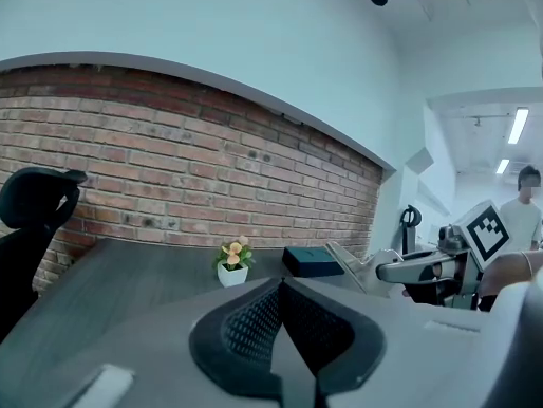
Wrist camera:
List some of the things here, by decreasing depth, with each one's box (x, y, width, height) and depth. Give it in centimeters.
- dark teal box: [282, 247, 62, 31], 56.0 cm
- potted flower: [213, 236, 42, 52], 39.9 cm

